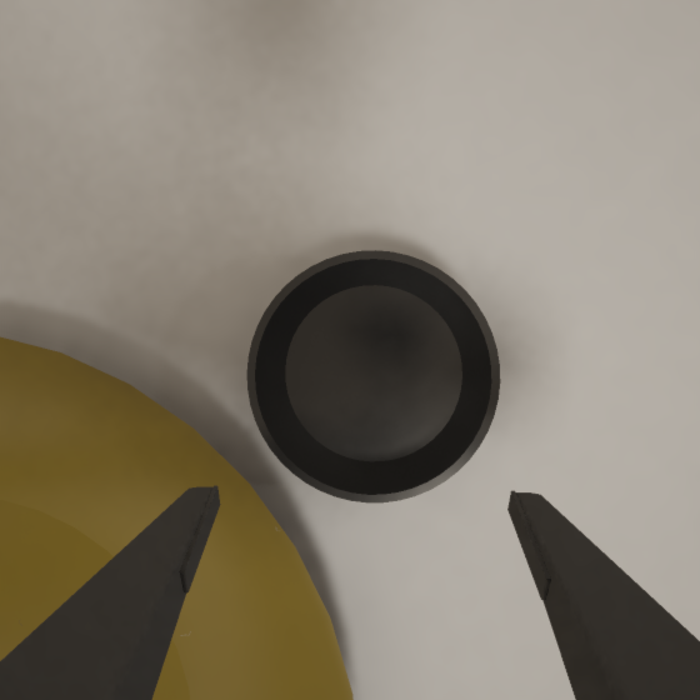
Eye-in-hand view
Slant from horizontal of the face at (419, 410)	0 degrees
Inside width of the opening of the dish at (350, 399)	7 centimeters
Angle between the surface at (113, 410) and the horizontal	12 degrees
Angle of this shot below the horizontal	85 degrees
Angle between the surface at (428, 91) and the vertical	90 degrees
